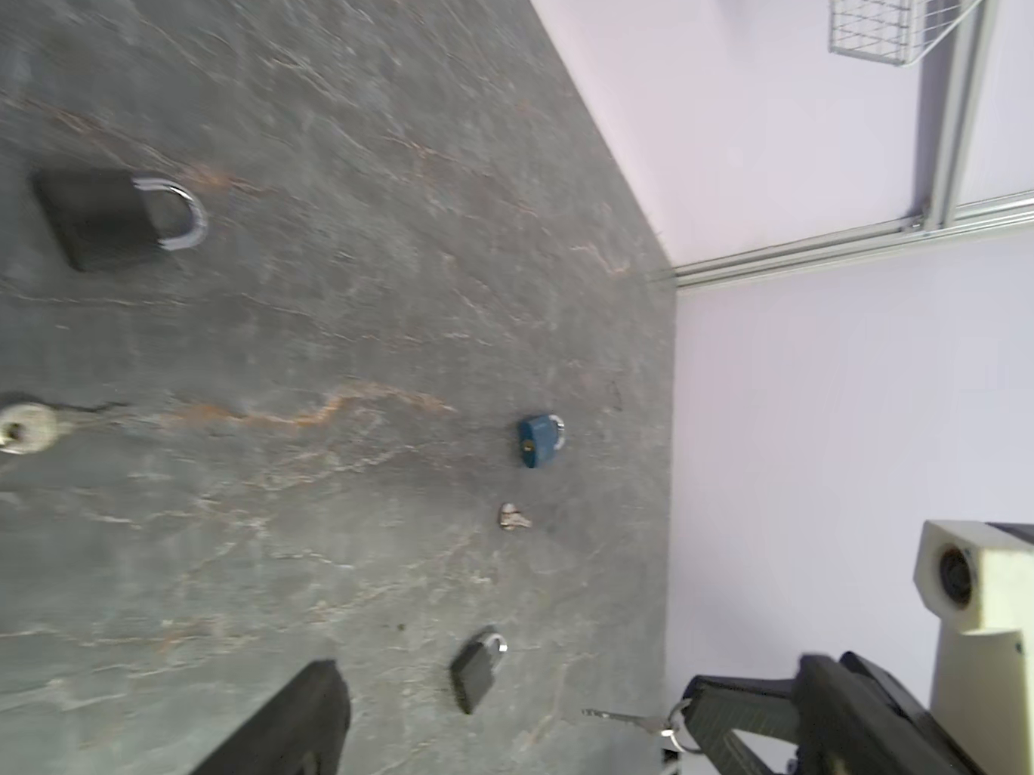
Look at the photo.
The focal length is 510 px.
So how far away from us is the blue padlock at (542, 430) in this picture? (in cm) Use a full sentence.
From the lens, the blue padlock at (542, 430) is about 43.9 cm away.
The dark-bodied padlock at (94, 201) width? (in cm) Use a full sentence.
Side to side, the width of the dark-bodied padlock at (94, 201) is about 3.5 cm.
Now find how far the dark-bodied padlock at (94, 201) is from the blue padlock at (542, 430). (in cm) Use a full sentence.
A string stretched from the blue padlock at (542, 430) to the dark-bodied padlock at (94, 201) would measure 31.2 cm.
